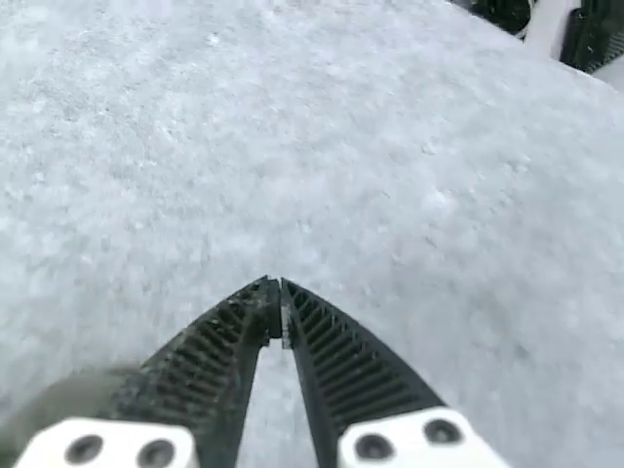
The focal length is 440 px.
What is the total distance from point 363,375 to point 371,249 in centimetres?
15.8

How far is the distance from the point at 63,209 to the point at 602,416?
1.028 feet

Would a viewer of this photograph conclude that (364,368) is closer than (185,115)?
Yes

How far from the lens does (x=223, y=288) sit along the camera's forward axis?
0.23m

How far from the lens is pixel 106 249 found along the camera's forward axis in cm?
22.3

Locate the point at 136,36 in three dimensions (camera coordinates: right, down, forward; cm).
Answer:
(-9.6, -10.8, 25.1)

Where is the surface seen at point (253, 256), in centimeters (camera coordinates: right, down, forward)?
(-2.8, 1.5, 23.6)

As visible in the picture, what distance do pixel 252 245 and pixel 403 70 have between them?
14.6 cm

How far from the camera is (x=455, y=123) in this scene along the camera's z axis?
0.28m

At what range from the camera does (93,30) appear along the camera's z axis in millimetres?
247

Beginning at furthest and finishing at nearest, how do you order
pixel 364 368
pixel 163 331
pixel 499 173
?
1. pixel 499 173
2. pixel 163 331
3. pixel 364 368

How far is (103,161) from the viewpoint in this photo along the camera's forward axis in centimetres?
23.2

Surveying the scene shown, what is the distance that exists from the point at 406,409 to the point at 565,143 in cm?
26.4

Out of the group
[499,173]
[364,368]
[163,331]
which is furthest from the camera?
[499,173]

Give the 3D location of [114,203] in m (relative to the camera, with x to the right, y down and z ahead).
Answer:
(-0.099, -0.013, 0.229)

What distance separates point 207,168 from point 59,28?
4.38 inches

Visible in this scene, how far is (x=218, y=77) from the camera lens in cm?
25.5

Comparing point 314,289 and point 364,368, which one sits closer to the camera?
point 364,368

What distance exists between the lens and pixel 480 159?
273mm

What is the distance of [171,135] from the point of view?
0.24m

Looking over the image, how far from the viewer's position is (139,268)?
224 mm

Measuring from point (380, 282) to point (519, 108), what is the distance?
5.84 inches
